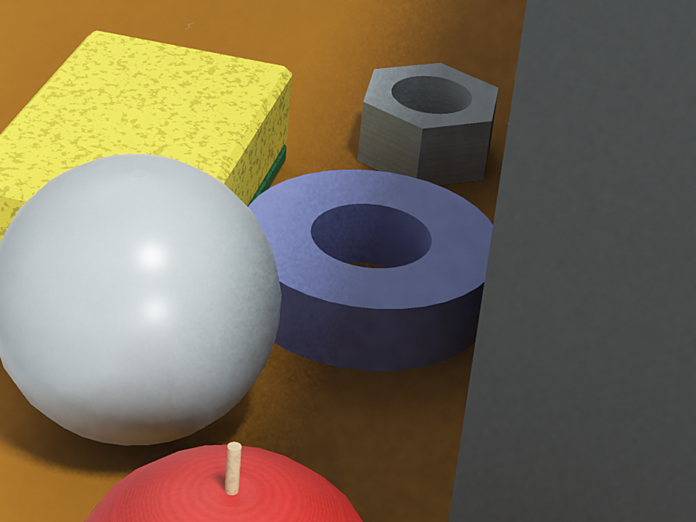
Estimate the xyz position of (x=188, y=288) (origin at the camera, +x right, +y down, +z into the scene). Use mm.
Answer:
(-34, 6, 385)

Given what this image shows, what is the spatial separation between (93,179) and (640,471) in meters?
0.151

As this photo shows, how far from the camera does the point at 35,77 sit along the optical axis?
57.4 cm

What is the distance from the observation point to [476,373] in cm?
29.9

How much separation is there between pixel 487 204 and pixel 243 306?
153 mm

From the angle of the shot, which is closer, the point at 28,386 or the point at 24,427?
the point at 28,386

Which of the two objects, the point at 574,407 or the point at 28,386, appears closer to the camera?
the point at 574,407

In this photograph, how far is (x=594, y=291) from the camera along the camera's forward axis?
28.6 cm

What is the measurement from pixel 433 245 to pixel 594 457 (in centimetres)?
17.5

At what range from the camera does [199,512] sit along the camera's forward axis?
320 mm

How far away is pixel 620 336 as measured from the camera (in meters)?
0.289

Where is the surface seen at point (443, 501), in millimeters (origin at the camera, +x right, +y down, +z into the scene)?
(22, 55, 416)

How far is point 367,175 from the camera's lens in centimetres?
50.2

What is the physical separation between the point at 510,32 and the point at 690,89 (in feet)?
1.220

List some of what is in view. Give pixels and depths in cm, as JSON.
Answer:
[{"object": "nut", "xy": [428, 135], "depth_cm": 52.6}, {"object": "ball", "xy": [136, 299], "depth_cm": 38.2}]

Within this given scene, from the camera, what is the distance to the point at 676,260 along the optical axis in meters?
0.280

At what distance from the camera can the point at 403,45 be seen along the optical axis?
0.617 meters

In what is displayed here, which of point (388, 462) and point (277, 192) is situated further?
point (277, 192)
